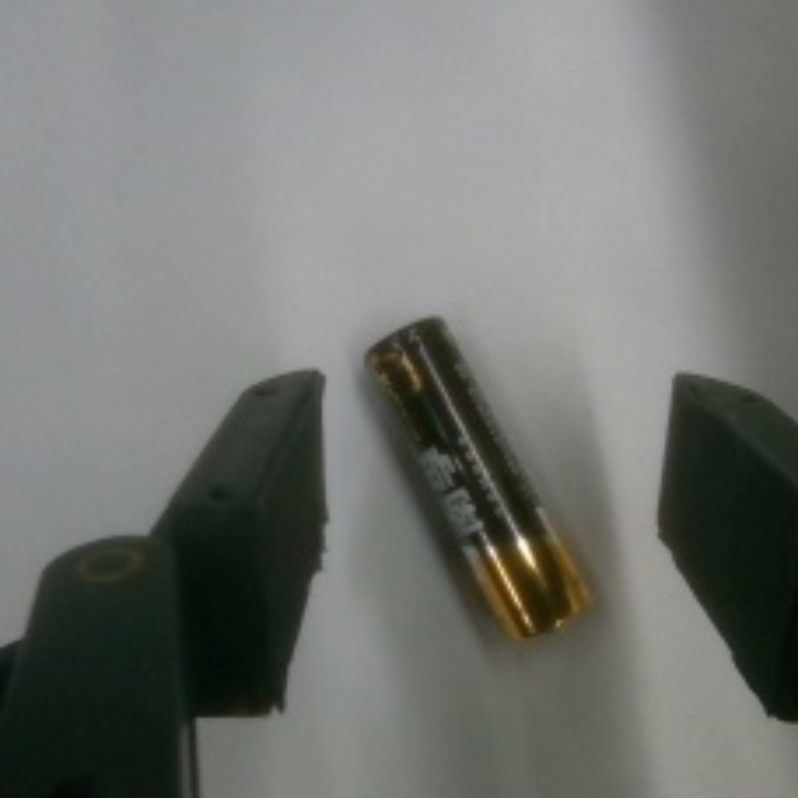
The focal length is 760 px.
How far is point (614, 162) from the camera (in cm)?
13.4
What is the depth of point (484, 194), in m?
0.131
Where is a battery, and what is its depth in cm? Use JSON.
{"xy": [477, 474], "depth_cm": 10.9}
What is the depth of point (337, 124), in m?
0.132
